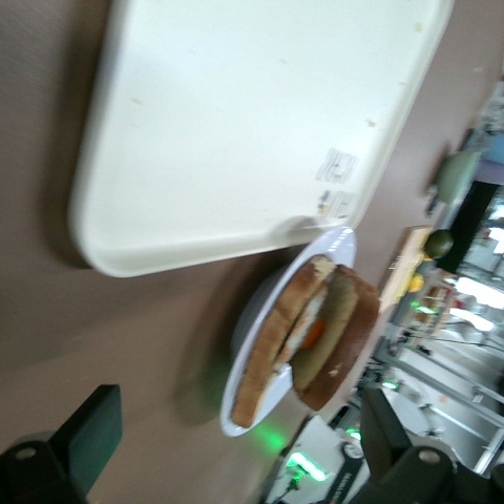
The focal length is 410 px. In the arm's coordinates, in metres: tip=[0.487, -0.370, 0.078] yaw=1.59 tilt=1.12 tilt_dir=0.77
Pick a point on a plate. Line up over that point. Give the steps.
Plate: at (335, 244)
Spot straight below the gripper: (98, 311)
Gap right in the image ~ 0.204 m
Gap up in the image ~ -0.102 m (measured in the arm's xy plane; from this camera angle, the point appears above the landing spot)
Image right, in the arm's axes = (cos(yaw), sin(yaw)) = (cos(1.59), sin(1.59)) = (-0.019, 1.000)
Image up, in the arm's axes = (-sin(yaw), cos(yaw)) = (-1.000, -0.019)
Move = gap right * image right + gap up * image up = 0.204 * (-0.019, 1.000) + (-0.102) * (-1.000, -0.019) = (0.098, 0.206) m
New position = tip + move = (0.487, -0.370) + (0.098, 0.206) = (0.585, -0.164) m
Distance to move = sqrt(0.098**2 + 0.206**2) = 0.228 m
Lined up to begin with (within 0.02 m)? 0.228 >= 0.02, so no
